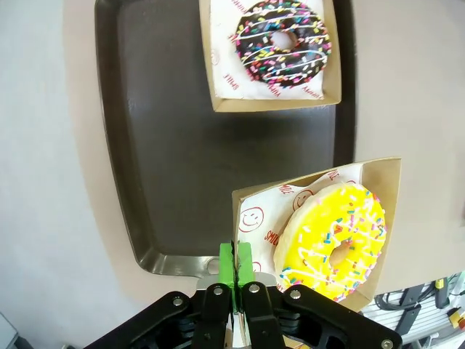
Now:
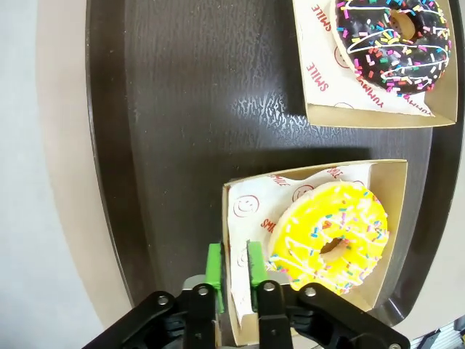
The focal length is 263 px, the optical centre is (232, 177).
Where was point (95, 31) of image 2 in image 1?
[101, 63]
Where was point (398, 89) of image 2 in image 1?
[279, 84]
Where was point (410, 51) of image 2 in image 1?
[284, 58]
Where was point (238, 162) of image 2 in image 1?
[188, 136]
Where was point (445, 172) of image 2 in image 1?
[345, 141]
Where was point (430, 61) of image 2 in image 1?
[302, 62]
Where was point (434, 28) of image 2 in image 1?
[307, 38]
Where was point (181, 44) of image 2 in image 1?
[151, 68]
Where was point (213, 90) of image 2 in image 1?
[171, 94]
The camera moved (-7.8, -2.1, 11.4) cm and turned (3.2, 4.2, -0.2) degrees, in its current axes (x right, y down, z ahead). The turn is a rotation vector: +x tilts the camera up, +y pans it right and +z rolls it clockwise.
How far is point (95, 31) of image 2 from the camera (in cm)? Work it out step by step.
In image 1: (101, 63)
Lens distortion: too large to triangulate
Estimated depth ≈ 13.8 cm
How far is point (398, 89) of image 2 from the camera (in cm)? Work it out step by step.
In image 1: (279, 84)
Lens distortion: too large to triangulate
Estimated depth ≈ 13.8 cm
